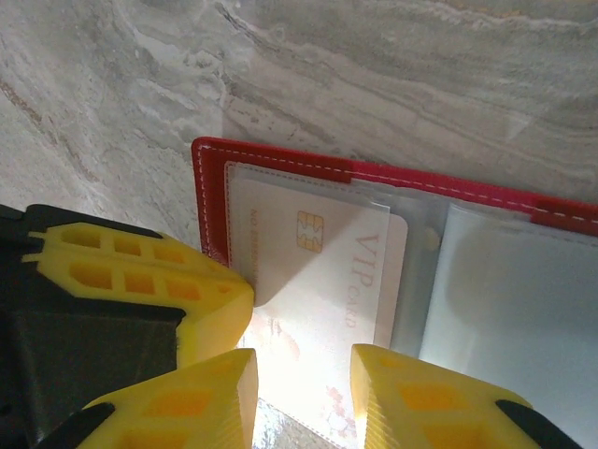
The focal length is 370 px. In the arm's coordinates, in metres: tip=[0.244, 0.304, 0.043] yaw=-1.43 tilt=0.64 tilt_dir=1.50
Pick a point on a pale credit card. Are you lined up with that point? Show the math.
Pale credit card: at (322, 267)
Going straight down, the gripper lands at: (343, 326)
Gap right in the image ≈ -0.007 m
Gap up in the image ≈ 0.018 m
Image right, in the arm's axes = (cos(yaw), sin(yaw)) = (cos(-1.43), sin(-1.43)) = (0.140, -0.990)
Image up, in the arm's axes = (-sin(yaw), cos(yaw)) = (0.990, 0.140)
Move = gap right × image right + gap up × image up = -0.007 × (0.140, -0.990) + 0.018 × (0.990, 0.140) = (0.017, 0.009) m
New position = tip + move = (0.244, 0.304) + (0.017, 0.009) = (0.261, 0.313) m
Length of the move = √(0.017² + 0.009²) = 0.019 m
Lined up (within 0.02 m)? 0.019 < 0.02, so yes
